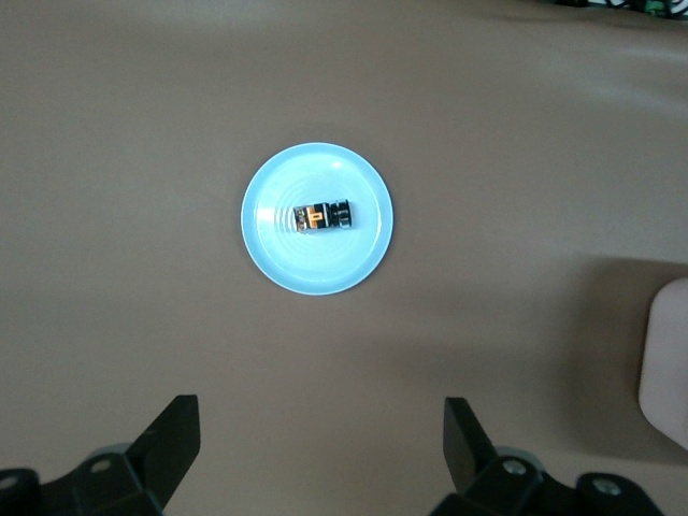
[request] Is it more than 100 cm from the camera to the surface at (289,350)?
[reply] No.
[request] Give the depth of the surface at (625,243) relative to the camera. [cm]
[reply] Approximately 52.2 cm.
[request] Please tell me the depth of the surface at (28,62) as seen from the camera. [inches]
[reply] Approximately 20.5 in.
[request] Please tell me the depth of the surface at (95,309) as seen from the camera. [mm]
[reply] Approximately 531 mm.
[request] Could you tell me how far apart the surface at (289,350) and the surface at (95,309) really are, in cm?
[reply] Approximately 25.6 cm.
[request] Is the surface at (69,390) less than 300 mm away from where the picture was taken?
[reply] No.
